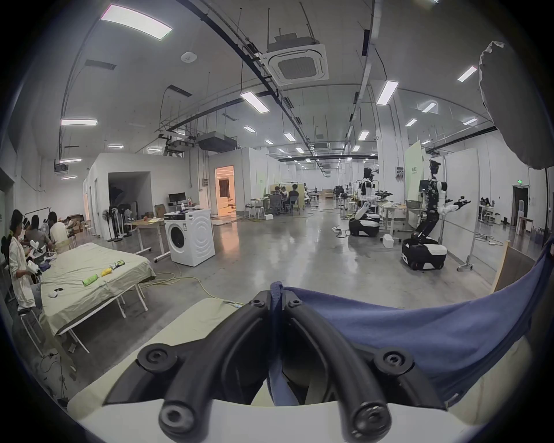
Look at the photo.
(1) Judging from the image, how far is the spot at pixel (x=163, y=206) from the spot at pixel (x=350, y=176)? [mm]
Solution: 8410 mm.
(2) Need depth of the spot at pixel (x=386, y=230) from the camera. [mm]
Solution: 3436 mm.
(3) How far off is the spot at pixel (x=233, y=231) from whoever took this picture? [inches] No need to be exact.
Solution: 182 in.
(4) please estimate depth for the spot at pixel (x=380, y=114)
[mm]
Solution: 4292 mm.
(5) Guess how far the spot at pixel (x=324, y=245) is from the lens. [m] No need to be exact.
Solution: 3.15 m.
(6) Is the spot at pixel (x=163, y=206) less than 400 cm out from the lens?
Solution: Nope.
